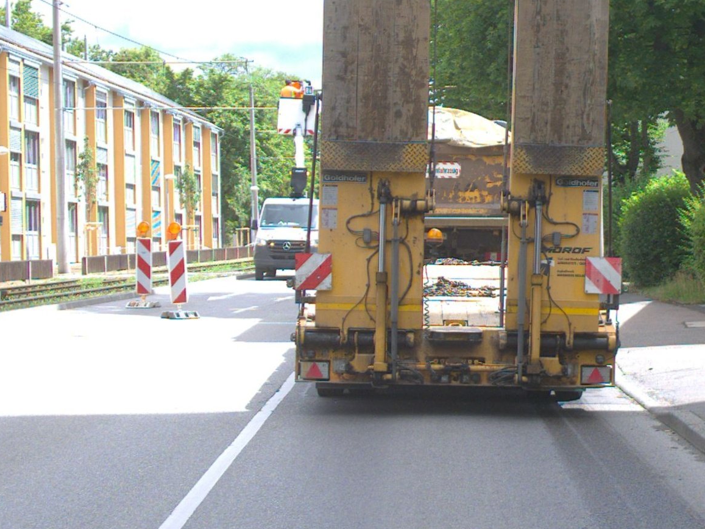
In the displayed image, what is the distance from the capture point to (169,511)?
36.9 ft

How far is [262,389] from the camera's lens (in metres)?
19.2

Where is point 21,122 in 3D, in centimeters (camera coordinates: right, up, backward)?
(-1256, 535, -7990)

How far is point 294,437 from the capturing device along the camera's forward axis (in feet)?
49.3

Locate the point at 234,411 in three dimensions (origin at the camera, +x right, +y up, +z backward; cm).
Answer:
(-96, -119, -1710)

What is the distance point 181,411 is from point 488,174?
1056cm

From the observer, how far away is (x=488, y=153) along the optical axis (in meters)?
26.9

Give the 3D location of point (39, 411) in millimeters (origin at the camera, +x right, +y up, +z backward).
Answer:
(-2555, -1198, -17210)

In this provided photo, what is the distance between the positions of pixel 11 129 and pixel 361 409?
209 feet

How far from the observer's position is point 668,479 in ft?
41.3

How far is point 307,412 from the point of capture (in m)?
17.1

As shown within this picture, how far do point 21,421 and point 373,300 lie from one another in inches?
115

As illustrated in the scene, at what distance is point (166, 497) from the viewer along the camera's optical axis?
11.9m

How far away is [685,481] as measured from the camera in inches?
496

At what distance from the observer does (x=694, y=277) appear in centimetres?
3708
